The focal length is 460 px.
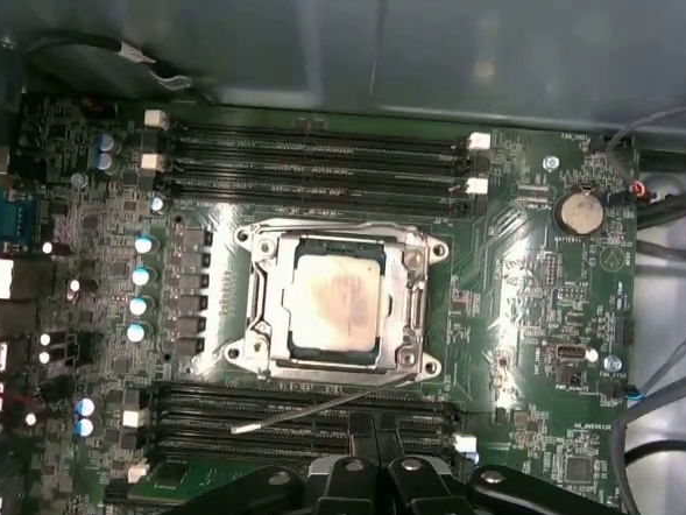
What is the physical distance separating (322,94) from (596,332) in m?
0.172

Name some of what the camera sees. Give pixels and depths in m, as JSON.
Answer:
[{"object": "lowered cpu cover", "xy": [418, 305], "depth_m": 0.215}, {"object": "thin locking lever", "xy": [325, 404], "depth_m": 0.217}]

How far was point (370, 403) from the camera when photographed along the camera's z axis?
21.6 cm

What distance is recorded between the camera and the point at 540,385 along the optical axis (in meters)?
0.220

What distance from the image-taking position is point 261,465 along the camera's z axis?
0.704 ft

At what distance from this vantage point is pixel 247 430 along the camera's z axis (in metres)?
0.217

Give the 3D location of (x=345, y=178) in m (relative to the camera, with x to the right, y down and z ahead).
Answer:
(0.001, -0.037, 0.220)

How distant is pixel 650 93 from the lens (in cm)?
18.0

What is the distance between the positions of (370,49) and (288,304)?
0.114m

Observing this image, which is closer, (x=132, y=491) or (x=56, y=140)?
(x=132, y=491)

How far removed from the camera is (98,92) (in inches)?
8.62

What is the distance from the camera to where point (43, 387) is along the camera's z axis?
203 millimetres

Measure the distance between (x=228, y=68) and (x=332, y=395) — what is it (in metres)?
0.153

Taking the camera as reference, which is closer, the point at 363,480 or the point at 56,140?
the point at 363,480

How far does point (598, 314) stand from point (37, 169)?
27.7 centimetres

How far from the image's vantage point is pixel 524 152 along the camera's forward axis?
0.224 meters

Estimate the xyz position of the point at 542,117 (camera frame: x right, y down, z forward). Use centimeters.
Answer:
(9.3, -6.6, 21.5)

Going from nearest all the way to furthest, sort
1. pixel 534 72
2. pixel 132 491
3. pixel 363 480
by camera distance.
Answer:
pixel 363 480 < pixel 534 72 < pixel 132 491
